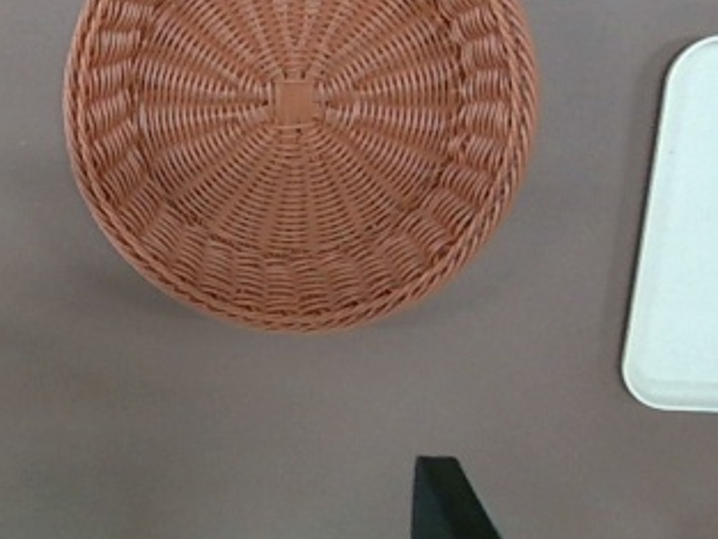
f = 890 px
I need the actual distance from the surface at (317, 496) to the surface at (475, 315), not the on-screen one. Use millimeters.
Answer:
It comes to 185 mm.
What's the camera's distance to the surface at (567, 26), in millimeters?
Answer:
Maybe 603 mm.
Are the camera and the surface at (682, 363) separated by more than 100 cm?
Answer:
No
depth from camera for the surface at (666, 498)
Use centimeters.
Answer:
Close to 73 cm.
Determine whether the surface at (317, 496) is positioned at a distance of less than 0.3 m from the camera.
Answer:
No
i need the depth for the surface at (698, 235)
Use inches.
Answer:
Somewhere near 26 in.
